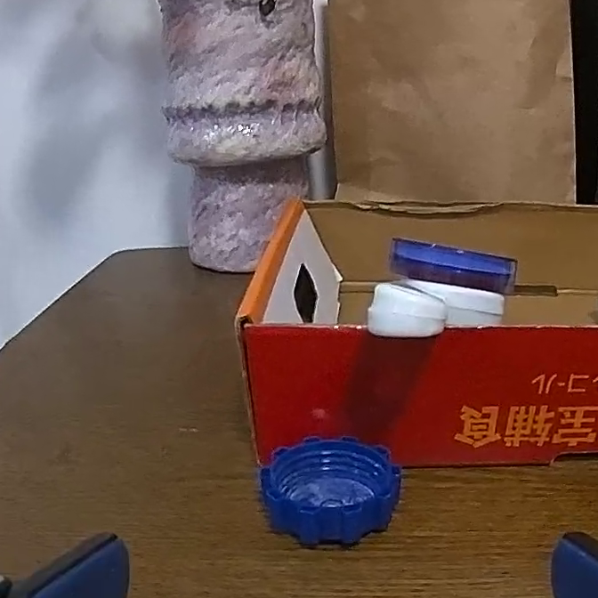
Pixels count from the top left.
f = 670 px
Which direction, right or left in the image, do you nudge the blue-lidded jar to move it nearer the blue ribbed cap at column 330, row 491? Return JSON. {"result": "left"}
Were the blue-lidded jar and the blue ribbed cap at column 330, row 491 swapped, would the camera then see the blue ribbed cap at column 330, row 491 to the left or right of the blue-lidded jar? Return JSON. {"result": "right"}
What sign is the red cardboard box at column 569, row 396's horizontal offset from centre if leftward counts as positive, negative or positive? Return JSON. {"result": "negative"}
